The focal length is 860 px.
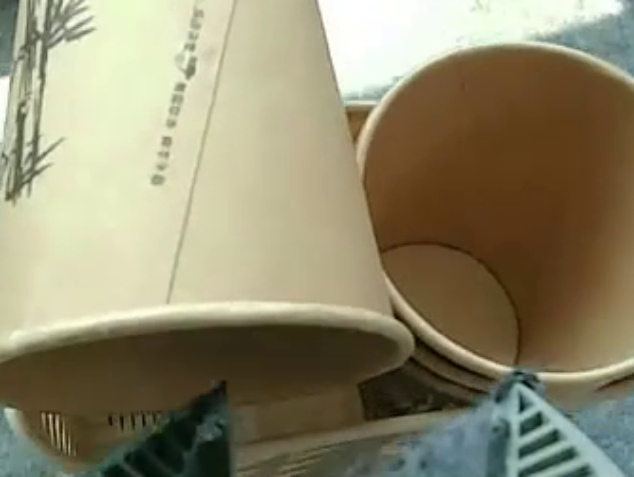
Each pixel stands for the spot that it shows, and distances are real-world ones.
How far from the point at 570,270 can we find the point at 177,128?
0.135 metres

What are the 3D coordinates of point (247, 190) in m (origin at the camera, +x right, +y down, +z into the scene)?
(-0.010, -0.007, 0.129)

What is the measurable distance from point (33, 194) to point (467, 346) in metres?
0.153

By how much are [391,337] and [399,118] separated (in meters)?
0.070

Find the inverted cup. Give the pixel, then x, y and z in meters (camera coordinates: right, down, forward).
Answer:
(167, 139), at (-0.023, -0.015, 0.130)

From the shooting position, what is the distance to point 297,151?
138 mm

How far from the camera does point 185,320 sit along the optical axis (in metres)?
0.118

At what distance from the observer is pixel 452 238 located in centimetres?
26.1

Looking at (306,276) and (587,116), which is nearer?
(306,276)

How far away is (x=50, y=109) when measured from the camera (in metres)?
0.138

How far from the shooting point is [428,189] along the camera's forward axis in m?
0.237

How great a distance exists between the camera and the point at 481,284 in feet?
0.864

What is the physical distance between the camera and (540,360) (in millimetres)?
240

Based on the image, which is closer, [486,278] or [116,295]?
[116,295]

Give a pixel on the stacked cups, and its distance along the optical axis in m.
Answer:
(545, 213), 0.232 m

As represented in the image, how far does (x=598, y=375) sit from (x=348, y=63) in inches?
10.43

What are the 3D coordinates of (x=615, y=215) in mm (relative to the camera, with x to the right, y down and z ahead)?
(71, -5, 210)

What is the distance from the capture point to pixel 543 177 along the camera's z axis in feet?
0.734

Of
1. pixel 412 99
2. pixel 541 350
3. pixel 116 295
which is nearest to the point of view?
pixel 116 295
